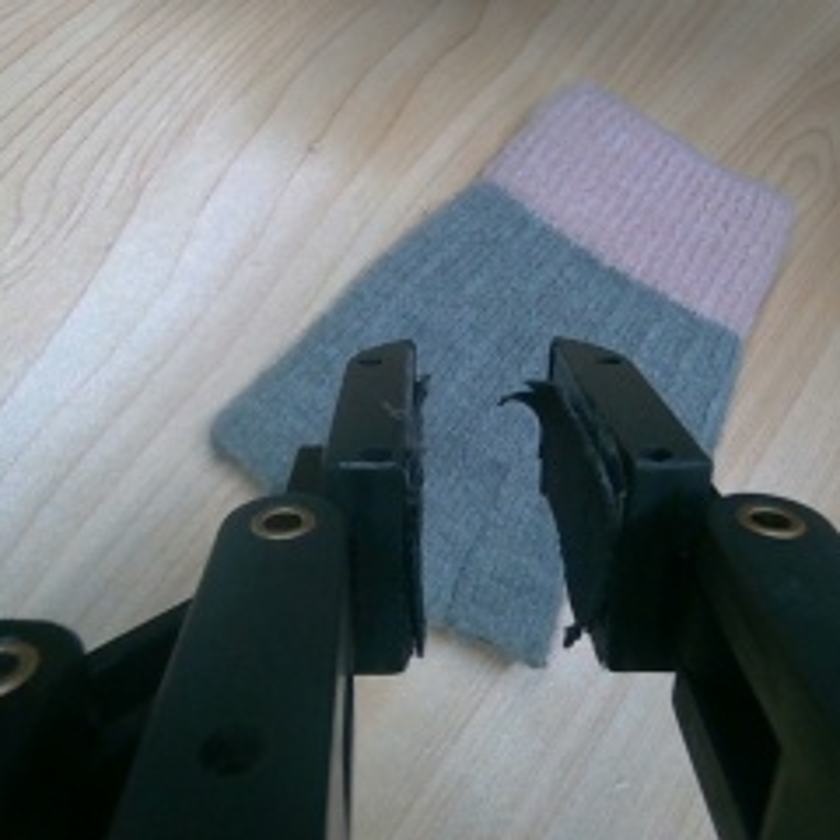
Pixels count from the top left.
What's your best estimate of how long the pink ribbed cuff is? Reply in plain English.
It comes to about 86 mm.
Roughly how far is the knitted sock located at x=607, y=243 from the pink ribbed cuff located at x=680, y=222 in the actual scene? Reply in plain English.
My estimate is 29 mm.
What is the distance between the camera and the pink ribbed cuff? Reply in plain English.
Around 230 mm.
